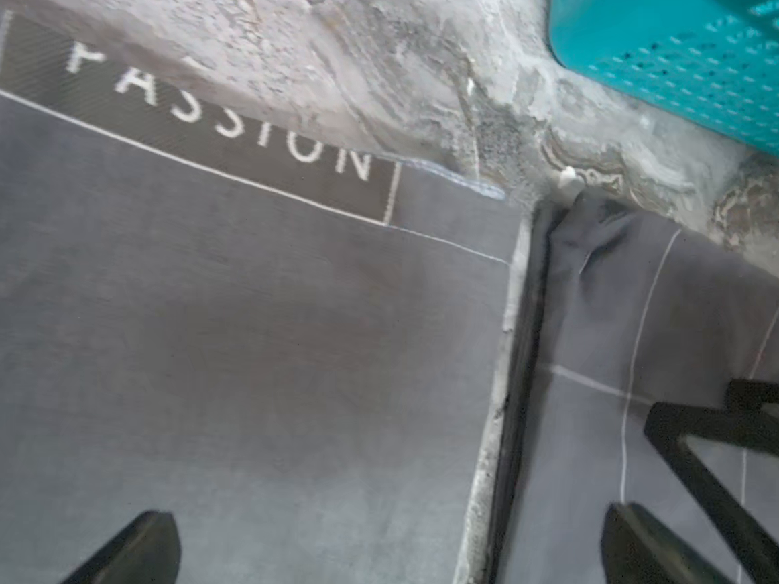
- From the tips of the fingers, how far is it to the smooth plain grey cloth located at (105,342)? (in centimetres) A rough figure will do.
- ~10 cm
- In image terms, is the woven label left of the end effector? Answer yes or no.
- Yes
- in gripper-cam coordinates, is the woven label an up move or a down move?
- Up
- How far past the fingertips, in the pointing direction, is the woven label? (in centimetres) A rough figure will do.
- ~8 cm
